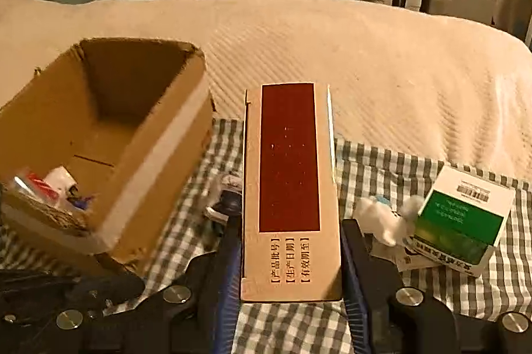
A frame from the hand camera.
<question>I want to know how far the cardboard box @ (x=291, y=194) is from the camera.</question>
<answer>10.6 cm</answer>
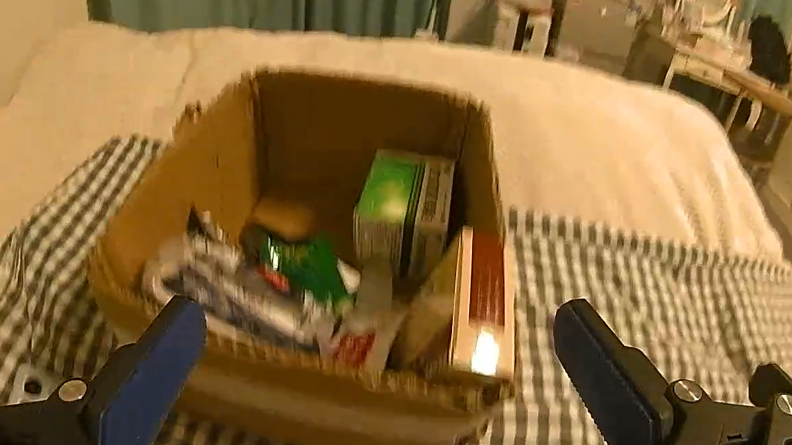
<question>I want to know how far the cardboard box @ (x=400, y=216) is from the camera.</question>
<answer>31.7 cm</answer>
